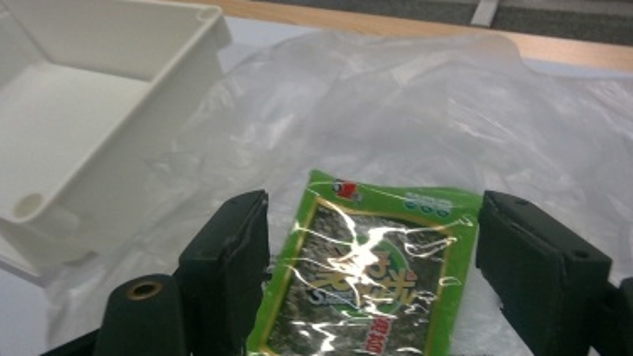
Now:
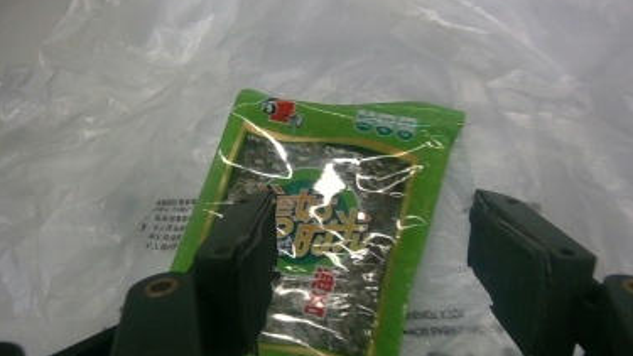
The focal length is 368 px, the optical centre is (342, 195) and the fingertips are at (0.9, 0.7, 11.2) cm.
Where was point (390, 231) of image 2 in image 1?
[432, 288]
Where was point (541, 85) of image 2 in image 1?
[546, 181]
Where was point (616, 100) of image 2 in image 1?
[602, 196]
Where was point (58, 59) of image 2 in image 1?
[187, 146]
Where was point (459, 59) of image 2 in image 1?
[484, 159]
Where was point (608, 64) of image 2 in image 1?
[595, 170]
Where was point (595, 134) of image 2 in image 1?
[588, 220]
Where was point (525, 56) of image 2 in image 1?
[533, 159]
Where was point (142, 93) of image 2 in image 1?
[248, 173]
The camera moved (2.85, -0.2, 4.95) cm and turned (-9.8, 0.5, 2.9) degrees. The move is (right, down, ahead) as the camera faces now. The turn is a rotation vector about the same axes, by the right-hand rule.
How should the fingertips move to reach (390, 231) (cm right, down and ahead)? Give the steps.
Match in image 1: (432, 288)
Lens distortion: small
With the camera's turn undone = (432, 288) rotated by (9.8, -0.5, -2.9) degrees = (429, 219)
Disparity in x = 429 - 390 = 39 px
Pixels from centre = 429 - 342 = 87 px
Depth = (focal length · move right - pixels from centre · move ahead) / disparity = (368 · 2.85 - 87 · 4.95) / 39 = (1048.8 - 430.65) / 39 = 618.15 / 39 = 15.8 cm
Right of the camera = (x - centre x) · depth / focal length = (390 - 342) · 15.8 / 368 = 2.1 cm
Down from the camera = (y - centre y) · depth / focal length = (231 - 195) · 15.8 / 368 = 1.5 cm
Offset = (right, down, depth) - fingertips = (2.1, 1.5, 15.8) - (0.9, 0.7, 11.2) = (1.2, 0.8, 4.6) cm
Is that point where the fingertips would close? no
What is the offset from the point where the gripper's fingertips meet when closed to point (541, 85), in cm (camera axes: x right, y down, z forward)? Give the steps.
Match in image 1: (546, 181)
Lens distortion: small
With the camera's turn undone = (546, 181) rotated by (9.8, -0.5, -2.9) degrees = (544, 107)
Disparity in y = 107 - 85 = 22 px
Pixels from centre = 107 - 195 = -88 px
Depth = (focal length · move down - pixels from centre · move ahead) / disparity = (368 · (-0.2) - (-88) · 4.95) / 22 = (-73.6 - (-435.6)) / 22 = 362 / 22 = 16.5 cm
Right of the camera = (x - centre x) · depth / focal length = (541 - 342) · 16.5 / 368 = 8.9 cm
Down from the camera = (y - centre y) · depth / focal length = (85 - 195) · 16.5 / 368 = -4.9 cm
Offset = (right, down, depth) - fingertips = (8.9, -4.9, 16.5) - (0.9, 0.7, 11.2) = (8.0, -5.6, 5.3) cm
Is that point where the fingertips would close? no
